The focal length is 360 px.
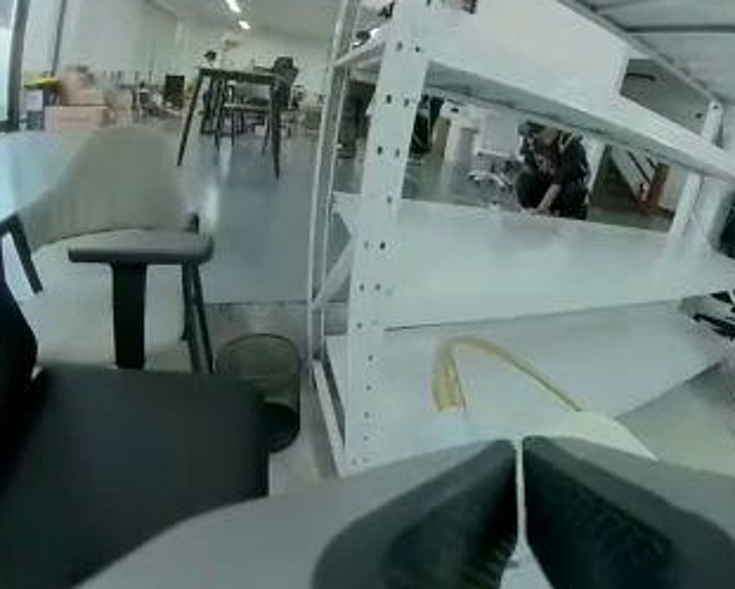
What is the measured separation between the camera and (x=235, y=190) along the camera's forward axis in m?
2.304

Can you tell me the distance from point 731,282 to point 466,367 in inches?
42.20

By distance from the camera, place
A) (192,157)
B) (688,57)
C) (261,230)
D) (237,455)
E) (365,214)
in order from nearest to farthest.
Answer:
(365,214) < (237,455) < (688,57) < (261,230) < (192,157)

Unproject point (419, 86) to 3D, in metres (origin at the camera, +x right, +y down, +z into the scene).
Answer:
(0.046, -0.238, 0.369)

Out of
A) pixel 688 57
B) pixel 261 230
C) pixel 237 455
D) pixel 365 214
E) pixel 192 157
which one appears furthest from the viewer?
pixel 192 157

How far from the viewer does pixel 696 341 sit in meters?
1.216

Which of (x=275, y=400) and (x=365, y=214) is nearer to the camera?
(x=365, y=214)

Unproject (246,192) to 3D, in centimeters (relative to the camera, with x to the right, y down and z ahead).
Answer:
(-77.9, -61.5, 229.5)

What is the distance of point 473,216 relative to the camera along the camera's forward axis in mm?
1003

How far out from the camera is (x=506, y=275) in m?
0.645

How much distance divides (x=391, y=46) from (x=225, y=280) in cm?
110.6

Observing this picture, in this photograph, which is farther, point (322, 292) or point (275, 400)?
point (275, 400)

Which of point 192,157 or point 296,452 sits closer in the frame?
point 296,452

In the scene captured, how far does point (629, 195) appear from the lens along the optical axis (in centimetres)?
409.7

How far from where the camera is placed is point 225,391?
640 millimetres

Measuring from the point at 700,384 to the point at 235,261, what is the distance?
2148 mm

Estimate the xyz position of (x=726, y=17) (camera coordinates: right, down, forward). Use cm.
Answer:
(89.6, -76.4, 44.3)

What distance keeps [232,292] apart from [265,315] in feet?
0.476

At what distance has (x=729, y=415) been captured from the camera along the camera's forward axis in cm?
98.3

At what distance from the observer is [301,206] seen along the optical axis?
2.160 meters

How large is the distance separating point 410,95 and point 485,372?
0.923 metres

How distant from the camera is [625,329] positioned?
1.305 m

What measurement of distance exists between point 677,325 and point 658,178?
12.684 feet
